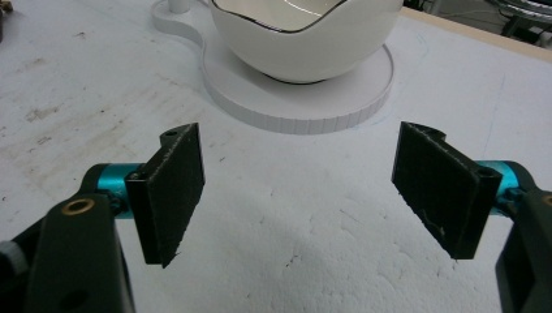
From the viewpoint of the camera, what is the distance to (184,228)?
0.307 feet

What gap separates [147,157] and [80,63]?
140 millimetres

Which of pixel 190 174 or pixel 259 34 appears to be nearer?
pixel 190 174

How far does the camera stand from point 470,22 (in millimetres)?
1527

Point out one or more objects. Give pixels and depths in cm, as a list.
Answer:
- white bowl (306,34): 15.9 cm

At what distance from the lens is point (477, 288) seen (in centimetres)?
14.1

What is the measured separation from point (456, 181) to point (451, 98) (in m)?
0.191

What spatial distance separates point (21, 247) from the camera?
2.60 inches

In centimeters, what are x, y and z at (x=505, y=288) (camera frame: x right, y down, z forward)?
(5.5, 3.2, 6.7)

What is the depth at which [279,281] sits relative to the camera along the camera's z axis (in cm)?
14.2

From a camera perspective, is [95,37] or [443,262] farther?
[95,37]

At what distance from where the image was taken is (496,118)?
0.726ft

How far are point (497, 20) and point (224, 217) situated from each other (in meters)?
2.028

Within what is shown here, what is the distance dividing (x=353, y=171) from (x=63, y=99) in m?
0.229

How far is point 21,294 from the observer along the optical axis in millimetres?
60

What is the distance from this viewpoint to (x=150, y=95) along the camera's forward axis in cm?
22.6

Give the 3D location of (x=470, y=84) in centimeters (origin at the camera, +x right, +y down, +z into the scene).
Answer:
(17.3, -6.4, 24.8)
